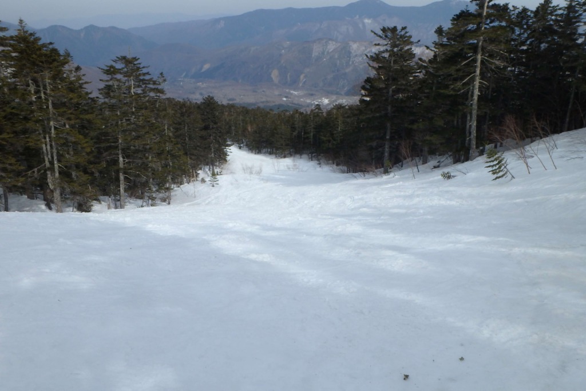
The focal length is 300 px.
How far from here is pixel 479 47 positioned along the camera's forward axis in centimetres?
1791

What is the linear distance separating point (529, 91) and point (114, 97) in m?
33.7

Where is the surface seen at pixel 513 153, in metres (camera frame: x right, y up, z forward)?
(12.11, 2.30, 16.27)

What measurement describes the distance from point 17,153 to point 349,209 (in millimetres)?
22688

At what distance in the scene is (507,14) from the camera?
19.1m

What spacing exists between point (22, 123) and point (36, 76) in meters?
2.99

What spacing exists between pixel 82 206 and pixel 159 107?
50.8 feet

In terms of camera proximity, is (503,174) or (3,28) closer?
(503,174)

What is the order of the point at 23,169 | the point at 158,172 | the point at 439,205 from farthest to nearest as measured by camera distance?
the point at 158,172 > the point at 23,169 > the point at 439,205

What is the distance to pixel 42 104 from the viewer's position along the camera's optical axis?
60.2ft

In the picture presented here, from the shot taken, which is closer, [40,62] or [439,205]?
[439,205]

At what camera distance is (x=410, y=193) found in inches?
569

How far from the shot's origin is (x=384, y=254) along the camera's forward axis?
756 cm

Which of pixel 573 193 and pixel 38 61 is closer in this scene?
pixel 573 193

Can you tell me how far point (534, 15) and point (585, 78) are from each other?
8013mm

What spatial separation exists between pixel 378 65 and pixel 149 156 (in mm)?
22704

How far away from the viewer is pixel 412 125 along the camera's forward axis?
25.7 metres

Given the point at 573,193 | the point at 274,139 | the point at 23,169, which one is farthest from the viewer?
the point at 274,139

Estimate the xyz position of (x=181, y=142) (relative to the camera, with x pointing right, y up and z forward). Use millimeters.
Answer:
(-14588, 6940, 38531)

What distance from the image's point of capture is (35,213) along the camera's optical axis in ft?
39.0

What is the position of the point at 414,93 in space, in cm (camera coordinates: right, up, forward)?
(1136, 952, 2761)

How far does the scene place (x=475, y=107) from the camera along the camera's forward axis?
60.9ft

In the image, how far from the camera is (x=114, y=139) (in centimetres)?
2389
